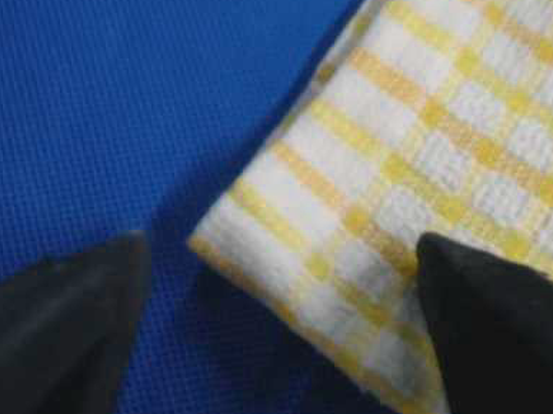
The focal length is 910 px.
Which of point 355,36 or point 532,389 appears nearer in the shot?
point 532,389

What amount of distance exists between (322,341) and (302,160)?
3.3 cm

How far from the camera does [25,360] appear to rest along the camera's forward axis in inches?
4.29

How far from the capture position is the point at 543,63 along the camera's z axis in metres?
0.181

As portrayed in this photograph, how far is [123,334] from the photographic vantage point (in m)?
0.155

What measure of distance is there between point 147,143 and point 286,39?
35mm

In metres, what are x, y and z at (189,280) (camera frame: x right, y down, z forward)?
(-0.016, 0.013, 0.165)

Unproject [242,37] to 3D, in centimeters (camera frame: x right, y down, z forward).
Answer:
(-0.7, -3.4, 18.2)

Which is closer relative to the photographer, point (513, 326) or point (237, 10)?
point (513, 326)

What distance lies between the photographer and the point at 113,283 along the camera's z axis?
143 millimetres

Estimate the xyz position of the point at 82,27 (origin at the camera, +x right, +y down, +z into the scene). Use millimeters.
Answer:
(-39, -36, 181)

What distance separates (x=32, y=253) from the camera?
0.542 ft

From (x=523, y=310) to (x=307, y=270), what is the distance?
0.046 meters

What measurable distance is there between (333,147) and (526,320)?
0.201 feet

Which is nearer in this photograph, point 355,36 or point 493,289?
point 493,289

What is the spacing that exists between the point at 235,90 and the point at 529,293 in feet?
0.252

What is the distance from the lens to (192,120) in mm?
175

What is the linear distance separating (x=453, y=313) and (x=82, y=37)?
0.300 feet

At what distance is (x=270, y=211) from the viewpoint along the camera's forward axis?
156 mm

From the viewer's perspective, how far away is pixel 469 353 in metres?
0.139

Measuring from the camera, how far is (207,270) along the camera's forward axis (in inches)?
6.54
